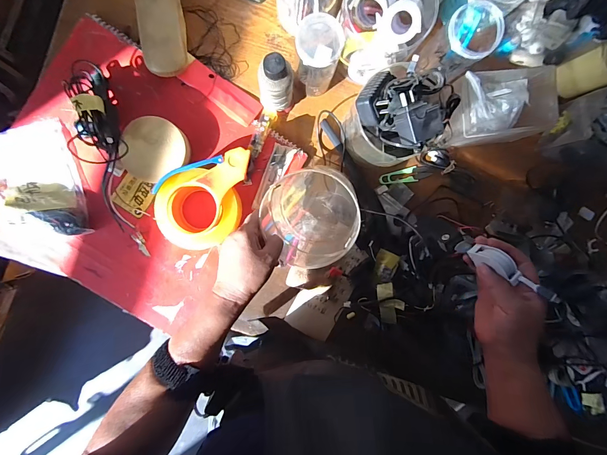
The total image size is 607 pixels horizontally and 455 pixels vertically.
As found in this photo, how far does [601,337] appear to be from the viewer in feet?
1.773

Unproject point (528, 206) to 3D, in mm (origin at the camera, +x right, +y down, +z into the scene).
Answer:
(389, -36, 529)

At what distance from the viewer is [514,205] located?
0.547 m

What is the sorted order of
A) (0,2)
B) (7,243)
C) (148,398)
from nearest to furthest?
(148,398), (7,243), (0,2)

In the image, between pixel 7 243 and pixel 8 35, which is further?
pixel 8 35

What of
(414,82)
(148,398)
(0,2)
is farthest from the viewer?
(0,2)

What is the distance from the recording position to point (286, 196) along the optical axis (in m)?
0.504

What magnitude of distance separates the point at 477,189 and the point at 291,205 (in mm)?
320

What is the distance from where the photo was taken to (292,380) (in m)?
0.273

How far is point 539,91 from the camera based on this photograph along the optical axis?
454 millimetres

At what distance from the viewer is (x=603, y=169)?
0.521 m

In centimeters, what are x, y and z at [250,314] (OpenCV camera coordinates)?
(-8.8, 14.6, 51.0)

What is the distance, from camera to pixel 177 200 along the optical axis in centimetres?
47.9

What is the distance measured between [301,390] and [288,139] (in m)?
0.386

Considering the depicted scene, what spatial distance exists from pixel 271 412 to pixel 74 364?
1.567m

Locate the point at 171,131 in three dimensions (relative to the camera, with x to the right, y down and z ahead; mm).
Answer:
(-201, -147, 468)

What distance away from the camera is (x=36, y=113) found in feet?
1.557

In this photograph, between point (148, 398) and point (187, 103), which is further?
point (187, 103)

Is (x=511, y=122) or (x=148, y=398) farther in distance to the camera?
(x=511, y=122)

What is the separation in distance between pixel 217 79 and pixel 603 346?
813mm

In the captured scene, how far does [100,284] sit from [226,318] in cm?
30.7

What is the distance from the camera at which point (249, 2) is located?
50.2cm

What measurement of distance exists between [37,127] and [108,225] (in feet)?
0.589
